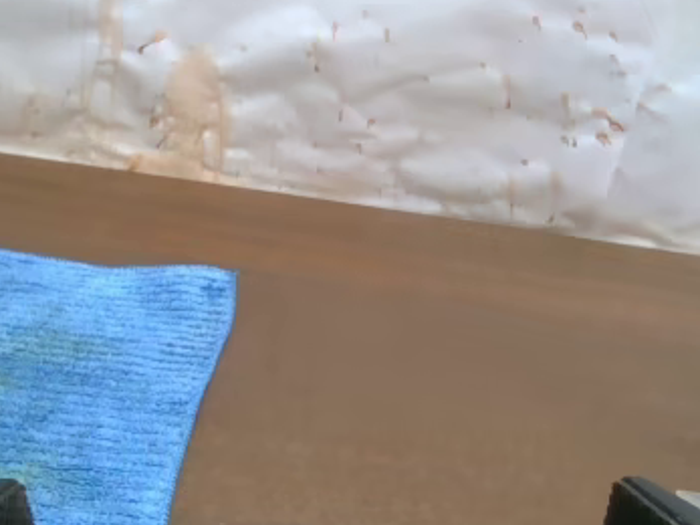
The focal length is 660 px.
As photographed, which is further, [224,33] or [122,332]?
[224,33]

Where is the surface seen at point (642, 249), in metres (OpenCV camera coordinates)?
(0.269, -0.012, 0.627)

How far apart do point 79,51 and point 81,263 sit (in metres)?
0.217

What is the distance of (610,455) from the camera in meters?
0.370

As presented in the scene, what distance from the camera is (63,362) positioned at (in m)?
0.347

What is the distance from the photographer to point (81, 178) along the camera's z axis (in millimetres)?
552

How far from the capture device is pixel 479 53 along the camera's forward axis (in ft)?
1.841

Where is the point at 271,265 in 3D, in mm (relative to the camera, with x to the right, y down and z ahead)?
(-59, 2, 480)

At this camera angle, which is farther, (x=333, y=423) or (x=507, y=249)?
(x=507, y=249)

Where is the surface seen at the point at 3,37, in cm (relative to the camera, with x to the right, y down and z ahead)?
(-29.5, -19.1, 53.7)

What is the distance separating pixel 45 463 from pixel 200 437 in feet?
0.241

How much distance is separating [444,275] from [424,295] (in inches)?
1.61

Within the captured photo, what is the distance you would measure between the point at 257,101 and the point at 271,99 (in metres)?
0.013

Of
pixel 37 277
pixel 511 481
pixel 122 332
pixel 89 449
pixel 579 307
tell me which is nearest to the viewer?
pixel 89 449

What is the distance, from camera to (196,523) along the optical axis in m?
0.279

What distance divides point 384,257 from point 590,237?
0.225m

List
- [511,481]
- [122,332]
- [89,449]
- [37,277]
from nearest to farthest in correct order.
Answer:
[89,449] → [511,481] → [122,332] → [37,277]

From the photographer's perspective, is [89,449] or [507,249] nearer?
[89,449]

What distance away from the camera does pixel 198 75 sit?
55.8 centimetres

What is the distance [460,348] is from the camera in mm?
433

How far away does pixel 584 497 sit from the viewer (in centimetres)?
33.8

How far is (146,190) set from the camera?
55.4 centimetres

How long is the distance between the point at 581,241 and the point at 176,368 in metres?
0.409
